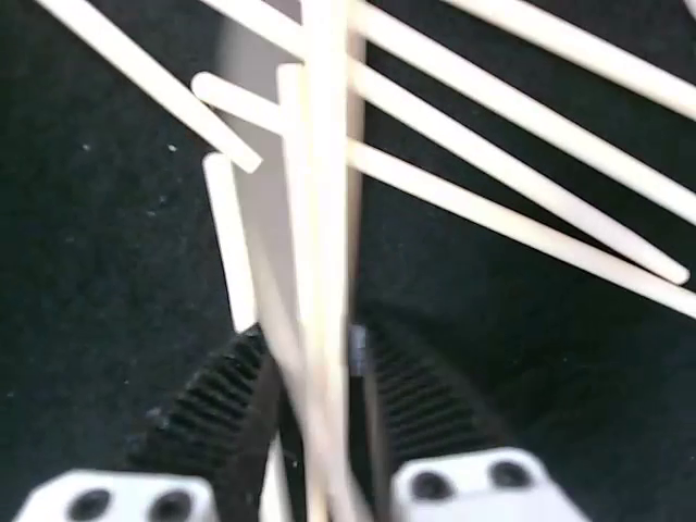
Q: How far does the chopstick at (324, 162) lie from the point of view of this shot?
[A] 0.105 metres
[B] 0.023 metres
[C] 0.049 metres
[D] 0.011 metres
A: A
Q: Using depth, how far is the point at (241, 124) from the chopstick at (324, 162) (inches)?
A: 0.7 inches
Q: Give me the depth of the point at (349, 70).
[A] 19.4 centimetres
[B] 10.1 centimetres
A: B
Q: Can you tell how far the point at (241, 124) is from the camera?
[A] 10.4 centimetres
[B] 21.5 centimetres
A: A
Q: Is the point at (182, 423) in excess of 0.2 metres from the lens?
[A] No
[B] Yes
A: A
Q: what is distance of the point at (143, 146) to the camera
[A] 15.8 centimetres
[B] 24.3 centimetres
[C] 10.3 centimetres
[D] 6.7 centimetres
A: C
